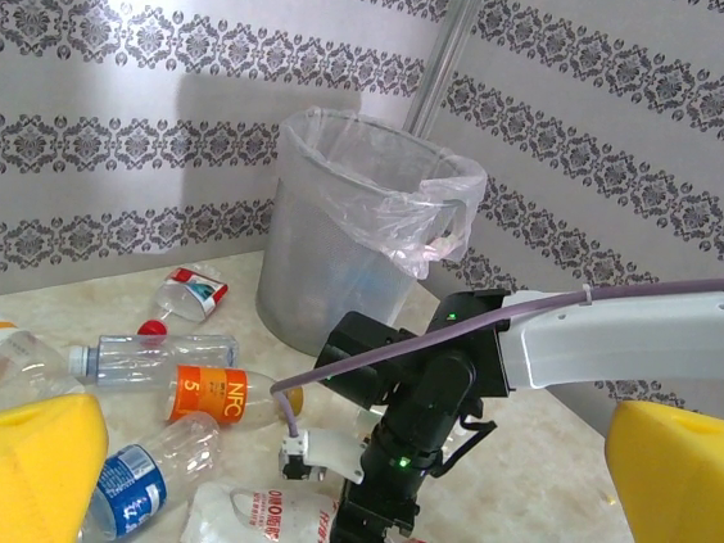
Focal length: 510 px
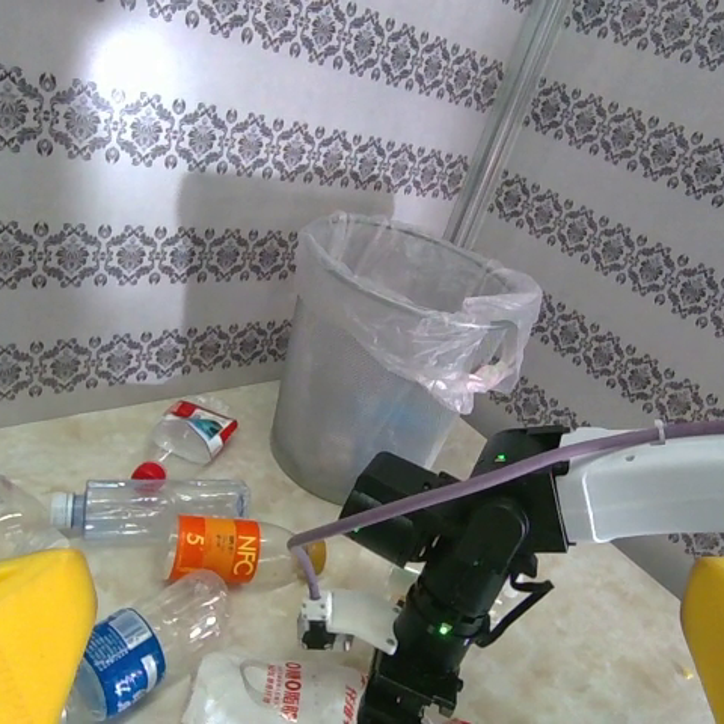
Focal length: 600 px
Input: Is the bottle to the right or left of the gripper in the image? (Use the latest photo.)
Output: left
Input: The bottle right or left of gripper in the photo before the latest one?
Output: left
